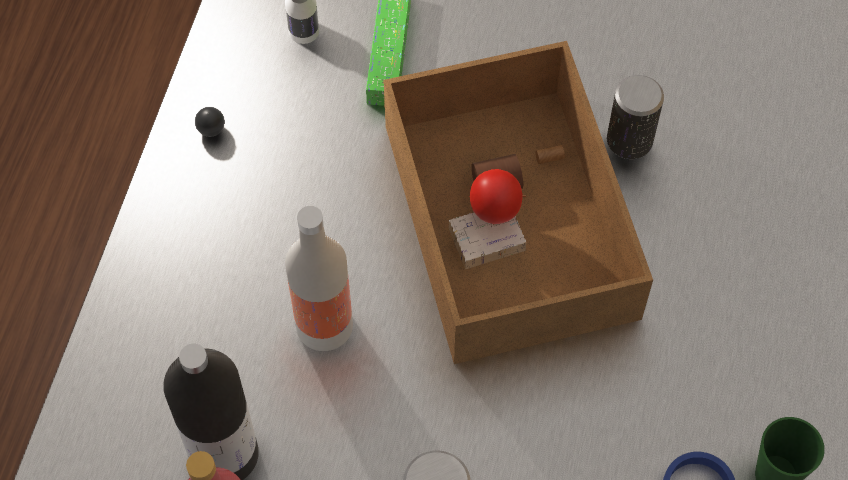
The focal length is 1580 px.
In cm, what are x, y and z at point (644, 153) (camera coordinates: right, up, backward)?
(31.0, 12.2, -222.0)

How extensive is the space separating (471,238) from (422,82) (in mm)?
225

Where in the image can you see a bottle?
(319, 284)

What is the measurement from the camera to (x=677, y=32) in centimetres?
233.0

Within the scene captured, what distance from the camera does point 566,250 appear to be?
7.080 feet

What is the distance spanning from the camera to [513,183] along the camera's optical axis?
2.101 meters

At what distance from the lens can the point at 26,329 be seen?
2837mm

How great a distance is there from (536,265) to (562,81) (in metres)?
0.272

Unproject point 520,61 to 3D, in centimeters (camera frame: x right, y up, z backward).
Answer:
(13.3, 24.6, -217.9)

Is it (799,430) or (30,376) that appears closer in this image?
(799,430)

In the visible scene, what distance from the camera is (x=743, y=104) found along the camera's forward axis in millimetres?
2271

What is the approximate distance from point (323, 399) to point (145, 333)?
0.258 meters

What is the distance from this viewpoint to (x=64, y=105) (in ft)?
10.037

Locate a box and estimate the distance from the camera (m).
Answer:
(485, 239), 2.137 m

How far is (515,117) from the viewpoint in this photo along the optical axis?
2.258m

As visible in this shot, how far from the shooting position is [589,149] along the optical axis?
2155mm

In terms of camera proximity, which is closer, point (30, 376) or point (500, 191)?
point (500, 191)

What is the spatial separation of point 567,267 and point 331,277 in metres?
0.380
